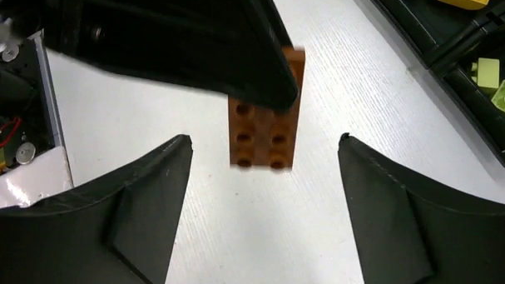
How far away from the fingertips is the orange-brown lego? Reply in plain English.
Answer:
The Euclidean distance from the gripper fingertips to the orange-brown lego is 0.5 cm.
